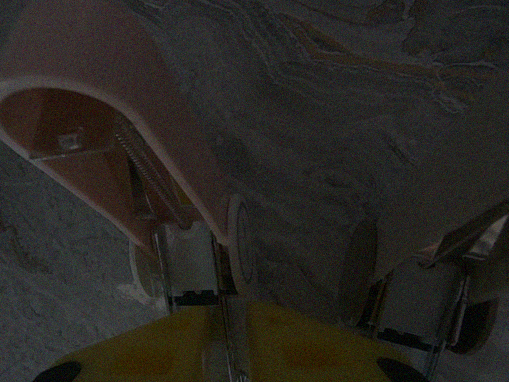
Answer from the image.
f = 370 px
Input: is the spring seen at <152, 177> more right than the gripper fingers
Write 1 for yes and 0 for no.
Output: 0
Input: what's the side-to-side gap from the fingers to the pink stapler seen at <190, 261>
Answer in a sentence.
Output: Measured left/right from the fingertips, the pink stapler seen at <190, 261> sits 0.9 cm left.
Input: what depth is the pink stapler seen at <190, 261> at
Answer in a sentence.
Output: From the look of it, the pink stapler seen at <190, 261> is 9.2 cm from the camera.
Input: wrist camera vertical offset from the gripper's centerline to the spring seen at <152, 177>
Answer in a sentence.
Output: In the gripper frame, the vertical correction needed to align with the spring seen at <152, 177> is 4.1 cm up.
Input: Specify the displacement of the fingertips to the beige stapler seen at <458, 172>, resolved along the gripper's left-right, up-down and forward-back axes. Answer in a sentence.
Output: Relative to the gripper's fingertips, the beige stapler seen at <458, 172> is positioned 2.9 cm right, 5.3 cm up and 2.7 cm back.
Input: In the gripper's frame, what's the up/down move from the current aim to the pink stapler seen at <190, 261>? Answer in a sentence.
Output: The up/down offset of the pink stapler seen at <190, 261> from the tool axis, in the gripper frame, is 1.5 cm up.
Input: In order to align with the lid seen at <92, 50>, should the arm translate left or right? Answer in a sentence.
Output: To reach the lid seen at <92, 50>, the hand has to go left.
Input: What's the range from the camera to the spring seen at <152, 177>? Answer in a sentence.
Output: The distance between the lens and the spring seen at <152, 177> is 7.5 cm.
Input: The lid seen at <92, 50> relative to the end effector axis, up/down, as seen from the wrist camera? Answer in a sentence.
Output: In the gripper's frame, the lid seen at <92, 50> sits relative to its pointing line, up or down, at 6.7 cm up.
